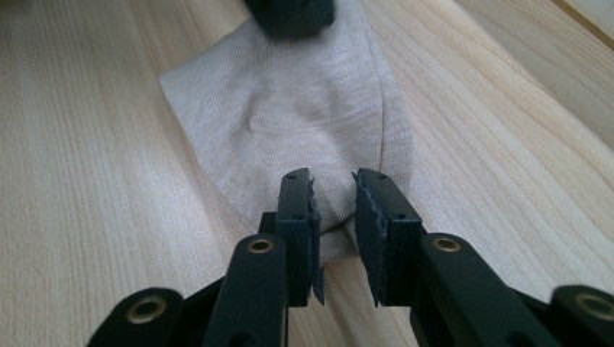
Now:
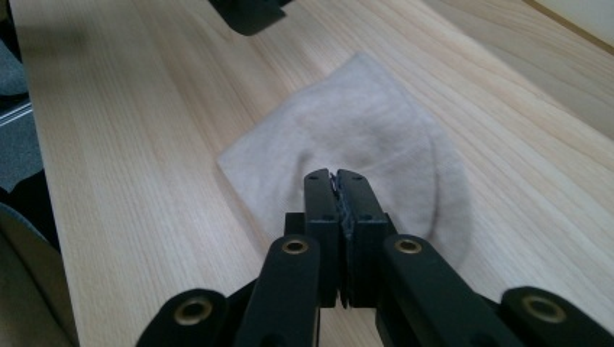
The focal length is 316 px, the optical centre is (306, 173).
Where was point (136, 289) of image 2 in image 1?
[59, 227]
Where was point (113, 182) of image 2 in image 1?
[49, 112]
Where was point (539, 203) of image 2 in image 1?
[499, 176]
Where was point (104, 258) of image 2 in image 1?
[27, 191]
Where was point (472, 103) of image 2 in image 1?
[447, 69]
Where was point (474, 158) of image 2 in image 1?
[440, 125]
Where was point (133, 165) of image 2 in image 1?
[75, 96]
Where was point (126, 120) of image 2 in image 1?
[73, 48]
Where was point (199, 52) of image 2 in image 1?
out of view
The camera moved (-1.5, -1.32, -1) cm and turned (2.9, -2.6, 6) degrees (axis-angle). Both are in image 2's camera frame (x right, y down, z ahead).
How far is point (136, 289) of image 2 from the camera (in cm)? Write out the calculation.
Match in image 1: (59, 227)
Lens distortion: small
Without the rotation = (59, 227) rotated by (-2.9, 2.6, -6) degrees = (86, 266)
Parallax in x = 86 - 136 = -50 px
Pixels from centre = 86 - 306 = -220 px
Depth = (focal length · move right - pixels from centre · move ahead) / parallax = (316 · (-1.5) - (-220) · (-1)) / (-50) = (-474 - 220) / (-50) = -694 / (-50) = 13.9 cm
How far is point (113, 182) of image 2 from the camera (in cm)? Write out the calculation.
Match in image 1: (49, 112)
Lens distortion: small
Without the rotation = (49, 112) rotated by (-2.9, 2.6, -6) degrees = (70, 155)
Parallax in x = 70 - 113 = -43 px
Pixels from centre = 70 - 306 = -236 px
Depth = (focal length · move right - pixels from centre · move ahead) / parallax = (316 · (-1.5) - (-236) · (-1)) / (-43) = (-474 - 236) / (-43) = -710 / (-43) = 16.5 cm
